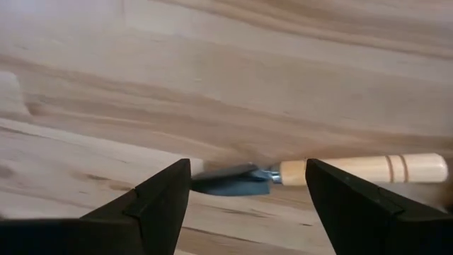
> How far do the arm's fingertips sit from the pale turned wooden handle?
10.5 cm
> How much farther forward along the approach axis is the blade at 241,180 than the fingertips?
4.8 cm
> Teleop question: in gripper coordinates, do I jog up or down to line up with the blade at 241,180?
down
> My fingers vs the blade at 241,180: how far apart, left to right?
0.3 cm to the left
